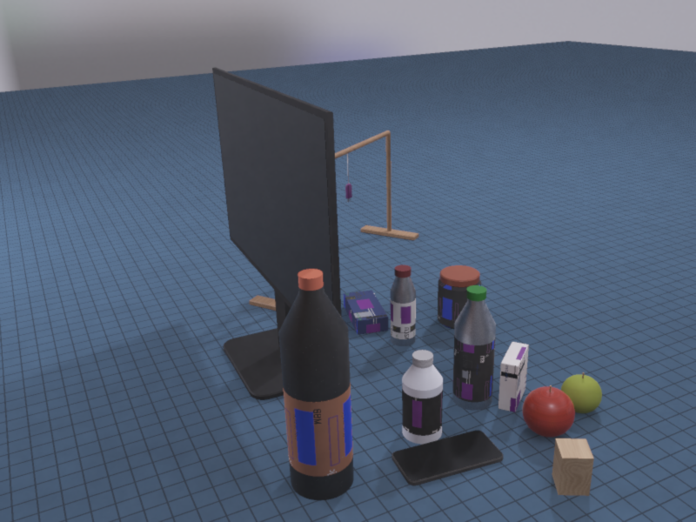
Checking: how far is the phone located at (446,457) from my camera right now? Reply in plain English.

The estimated depth of the phone located at (446,457) from the camera is 984 mm.

Please report the distance between the lens and the jar located at (454,291). Reply in plain English.

The estimated depth of the jar located at (454,291) from the camera is 1317 mm.

is the spot at (392,237) closer than 910 mm to the camera

no

The bottle located at (474,352) is how far from the camera? Reply in plain English.

In camera coordinates, the bottle located at (474,352) has a depth of 1061 mm.

Compute the depth of the spot at (359,398) in camera coordinates. Reply in plain English.

The camera is separated from the spot at (359,398) by 1141 mm.

